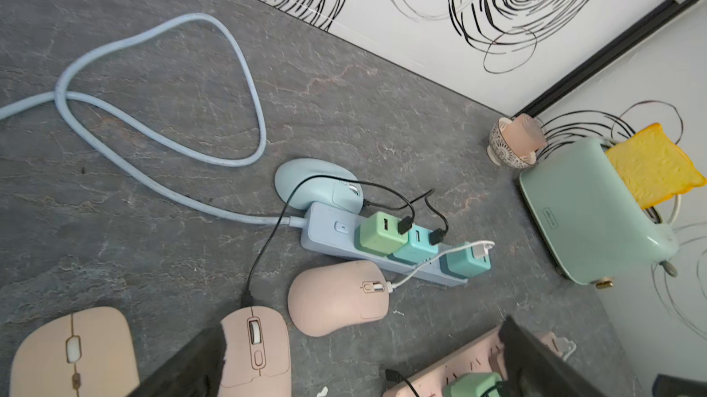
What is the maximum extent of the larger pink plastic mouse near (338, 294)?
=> approximately 0.107 metres
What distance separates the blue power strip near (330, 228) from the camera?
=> approximately 0.321 metres
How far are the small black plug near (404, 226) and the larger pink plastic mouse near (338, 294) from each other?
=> approximately 0.088 metres
